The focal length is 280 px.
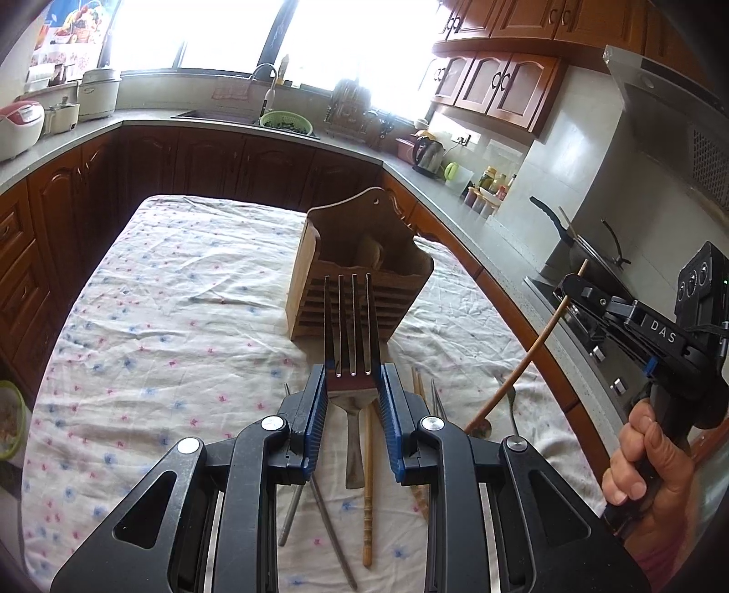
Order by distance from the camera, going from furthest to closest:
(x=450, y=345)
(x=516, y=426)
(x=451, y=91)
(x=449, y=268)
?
(x=451, y=91), (x=449, y=268), (x=450, y=345), (x=516, y=426)

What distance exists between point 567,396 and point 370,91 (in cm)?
186.7

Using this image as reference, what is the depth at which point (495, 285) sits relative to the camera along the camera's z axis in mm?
679

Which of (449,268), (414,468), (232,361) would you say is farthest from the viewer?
(449,268)

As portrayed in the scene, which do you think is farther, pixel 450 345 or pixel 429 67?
pixel 429 67

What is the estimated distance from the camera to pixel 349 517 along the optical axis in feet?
0.64

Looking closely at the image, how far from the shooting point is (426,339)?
0.43 meters

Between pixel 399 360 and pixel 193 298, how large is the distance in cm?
28.6

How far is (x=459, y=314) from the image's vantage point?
1.708ft

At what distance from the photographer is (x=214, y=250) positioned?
41.0 cm

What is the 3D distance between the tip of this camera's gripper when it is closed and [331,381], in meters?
0.01

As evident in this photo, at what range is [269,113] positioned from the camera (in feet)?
4.27

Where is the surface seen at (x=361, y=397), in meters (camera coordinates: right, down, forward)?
(0.005, 0.044, 0.122)

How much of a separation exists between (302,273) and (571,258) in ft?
2.57

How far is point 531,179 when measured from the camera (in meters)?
0.87

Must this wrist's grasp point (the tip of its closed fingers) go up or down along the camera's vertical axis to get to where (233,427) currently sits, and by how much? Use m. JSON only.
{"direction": "down", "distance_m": 0.084}

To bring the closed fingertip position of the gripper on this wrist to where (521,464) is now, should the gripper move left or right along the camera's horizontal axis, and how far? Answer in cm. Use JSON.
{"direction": "right", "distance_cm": 4.5}

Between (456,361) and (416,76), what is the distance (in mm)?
2055

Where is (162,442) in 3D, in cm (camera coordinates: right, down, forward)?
(-16.7, 12.6, 18.4)

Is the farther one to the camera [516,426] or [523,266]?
[523,266]

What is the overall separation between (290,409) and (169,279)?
1.109 ft

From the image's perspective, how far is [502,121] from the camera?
3.076ft

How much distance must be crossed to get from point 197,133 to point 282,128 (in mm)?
497

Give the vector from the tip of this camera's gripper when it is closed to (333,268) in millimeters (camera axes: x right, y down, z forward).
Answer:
(-17, -65, 151)

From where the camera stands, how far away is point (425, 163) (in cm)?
145.6

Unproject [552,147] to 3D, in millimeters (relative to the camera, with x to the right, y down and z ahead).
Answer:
(775, -583, 755)

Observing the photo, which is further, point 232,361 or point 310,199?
point 310,199
